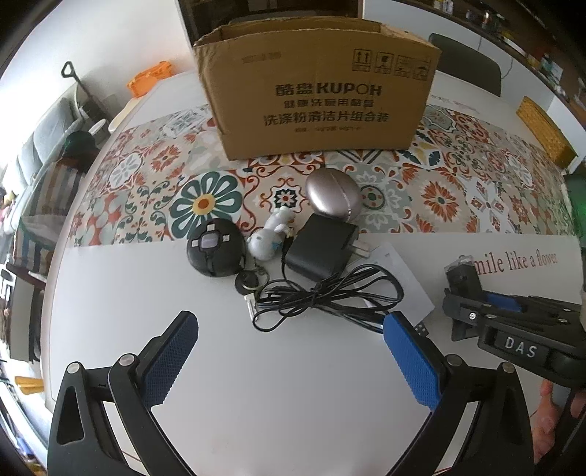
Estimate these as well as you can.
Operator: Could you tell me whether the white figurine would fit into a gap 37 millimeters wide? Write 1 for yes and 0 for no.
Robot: 1
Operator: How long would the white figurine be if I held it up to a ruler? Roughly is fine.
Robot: Approx. 53 millimeters.
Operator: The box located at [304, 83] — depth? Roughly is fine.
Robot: Approx. 163 millimeters.
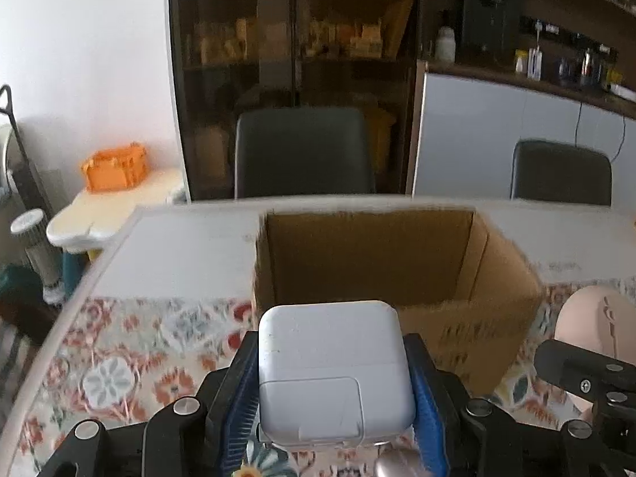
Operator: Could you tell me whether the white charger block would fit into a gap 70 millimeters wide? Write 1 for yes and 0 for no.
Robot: 1
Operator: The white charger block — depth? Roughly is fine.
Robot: Approx. 92 millimeters.
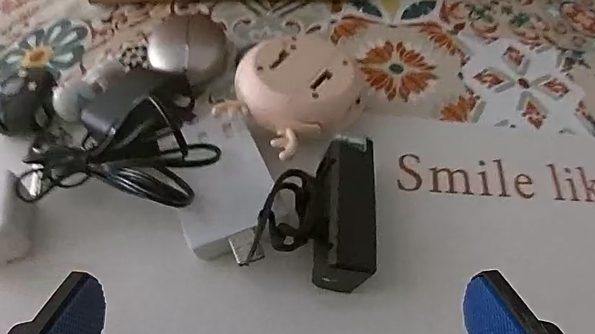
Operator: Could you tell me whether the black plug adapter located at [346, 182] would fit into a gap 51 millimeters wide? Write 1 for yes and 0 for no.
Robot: 1
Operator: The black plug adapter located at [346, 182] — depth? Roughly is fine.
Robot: Approx. 194 millimeters.
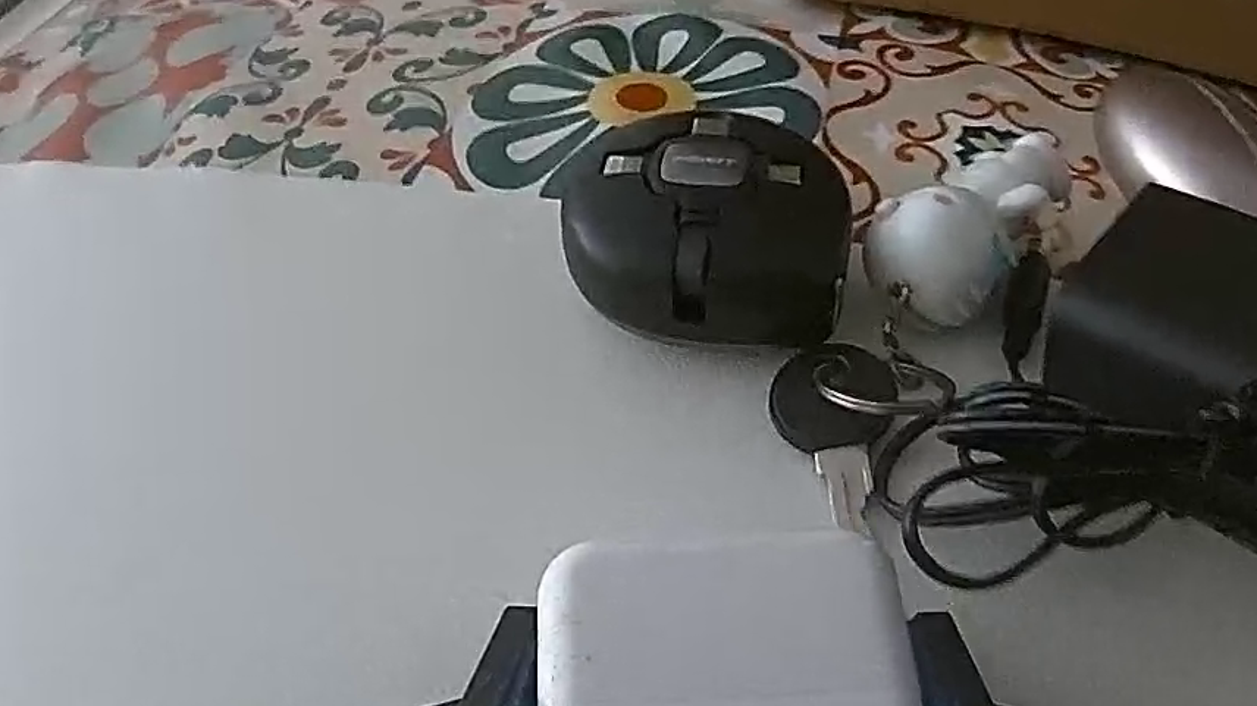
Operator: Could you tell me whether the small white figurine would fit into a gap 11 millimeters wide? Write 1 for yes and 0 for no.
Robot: 0
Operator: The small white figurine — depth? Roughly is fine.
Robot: Approx. 155 millimeters.
